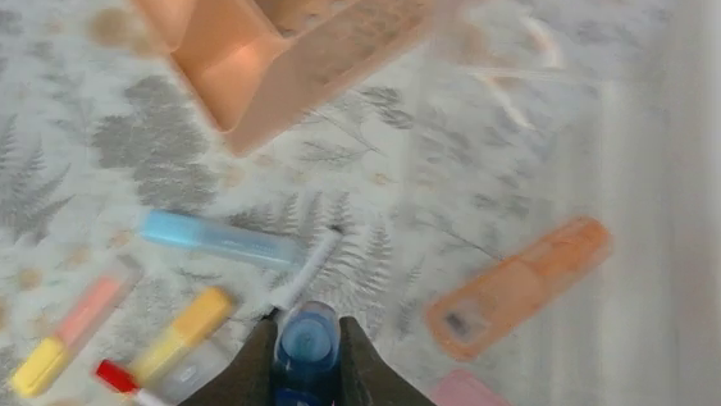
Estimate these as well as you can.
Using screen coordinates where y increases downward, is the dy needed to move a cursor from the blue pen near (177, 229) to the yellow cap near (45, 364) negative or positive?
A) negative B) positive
B
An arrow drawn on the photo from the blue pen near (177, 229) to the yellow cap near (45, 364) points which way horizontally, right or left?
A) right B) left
B
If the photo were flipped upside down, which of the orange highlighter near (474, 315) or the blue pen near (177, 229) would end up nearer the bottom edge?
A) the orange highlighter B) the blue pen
B
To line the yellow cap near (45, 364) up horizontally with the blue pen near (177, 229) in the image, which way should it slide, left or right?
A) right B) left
A
